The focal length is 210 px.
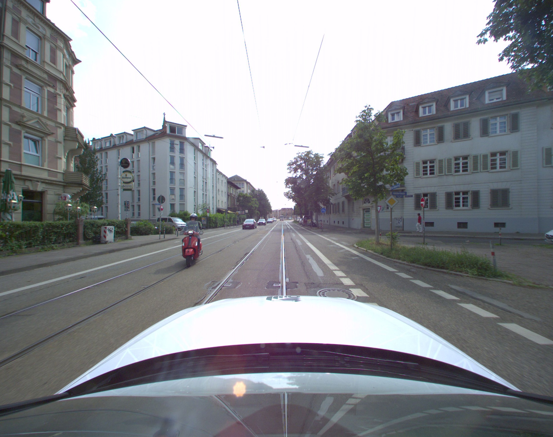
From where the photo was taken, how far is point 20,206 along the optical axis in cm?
976

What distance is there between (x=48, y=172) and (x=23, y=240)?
8.86 metres

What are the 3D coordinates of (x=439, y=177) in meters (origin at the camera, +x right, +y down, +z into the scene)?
(15.70, -3.91, 20.44)

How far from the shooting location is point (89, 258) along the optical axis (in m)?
8.96

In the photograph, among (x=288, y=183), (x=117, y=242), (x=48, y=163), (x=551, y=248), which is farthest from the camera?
(x=288, y=183)

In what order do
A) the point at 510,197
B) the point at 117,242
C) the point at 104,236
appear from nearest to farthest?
the point at 104,236, the point at 117,242, the point at 510,197

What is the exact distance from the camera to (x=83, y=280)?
539 centimetres

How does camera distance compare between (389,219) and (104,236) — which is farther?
(389,219)

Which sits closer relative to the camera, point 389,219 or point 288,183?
point 389,219

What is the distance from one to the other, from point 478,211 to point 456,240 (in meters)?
8.68

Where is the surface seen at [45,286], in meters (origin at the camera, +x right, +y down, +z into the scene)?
(-5.55, 1.60, 4.90)

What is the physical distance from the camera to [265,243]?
1238 centimetres

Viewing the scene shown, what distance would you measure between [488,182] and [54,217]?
3587 centimetres

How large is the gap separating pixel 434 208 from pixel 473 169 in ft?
15.1

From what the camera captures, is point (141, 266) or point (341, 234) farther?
point (341, 234)

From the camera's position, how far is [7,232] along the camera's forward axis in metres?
8.63

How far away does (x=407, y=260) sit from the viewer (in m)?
7.21

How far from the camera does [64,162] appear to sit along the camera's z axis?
53.8 ft

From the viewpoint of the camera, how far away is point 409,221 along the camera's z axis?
21591 mm

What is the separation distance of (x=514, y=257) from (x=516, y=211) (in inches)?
636

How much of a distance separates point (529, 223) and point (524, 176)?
3.96 m

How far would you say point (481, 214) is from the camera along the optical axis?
19.0 metres

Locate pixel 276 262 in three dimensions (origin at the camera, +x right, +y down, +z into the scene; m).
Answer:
(-0.13, 1.50, 6.89)
